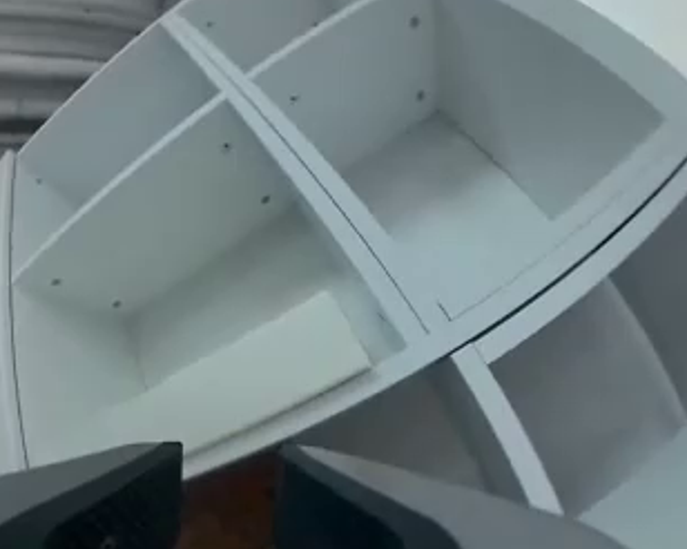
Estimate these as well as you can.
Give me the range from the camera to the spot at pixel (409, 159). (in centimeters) around 53.5 centimeters
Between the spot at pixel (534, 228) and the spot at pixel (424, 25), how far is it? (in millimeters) around 298 millimeters
